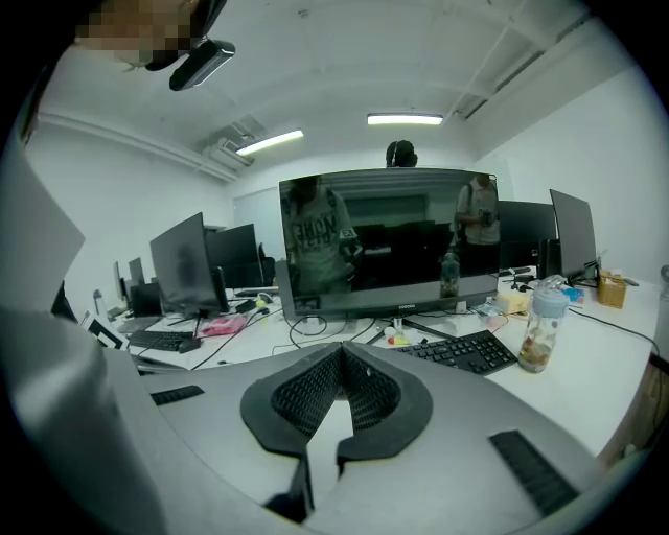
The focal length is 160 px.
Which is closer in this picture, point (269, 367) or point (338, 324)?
point (269, 367)

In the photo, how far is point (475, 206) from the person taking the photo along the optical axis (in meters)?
0.328

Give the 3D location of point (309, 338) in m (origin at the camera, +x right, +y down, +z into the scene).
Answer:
(-0.098, 0.228, 0.475)

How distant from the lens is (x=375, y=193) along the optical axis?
0.348 m

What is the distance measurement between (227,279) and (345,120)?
3445 mm

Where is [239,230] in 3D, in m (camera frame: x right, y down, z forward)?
(-0.587, -0.213, 0.817)

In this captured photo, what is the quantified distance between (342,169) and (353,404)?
127.77 inches

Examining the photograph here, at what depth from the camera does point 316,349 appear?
91 mm

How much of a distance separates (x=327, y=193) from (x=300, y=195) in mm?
68

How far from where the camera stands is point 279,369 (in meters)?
0.066

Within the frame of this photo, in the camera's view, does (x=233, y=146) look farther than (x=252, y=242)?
Yes

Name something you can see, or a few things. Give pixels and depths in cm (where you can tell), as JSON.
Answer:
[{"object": "dark monitor", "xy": [387, 241], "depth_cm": 36.7}, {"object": "clear bottle", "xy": [538, 330]}]

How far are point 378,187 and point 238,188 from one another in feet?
12.643

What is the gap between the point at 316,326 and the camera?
546 mm

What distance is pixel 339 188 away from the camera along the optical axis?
13.90 inches

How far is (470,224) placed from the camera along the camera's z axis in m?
0.337

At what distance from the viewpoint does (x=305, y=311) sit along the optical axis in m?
0.420

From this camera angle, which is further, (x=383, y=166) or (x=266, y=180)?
(x=266, y=180)
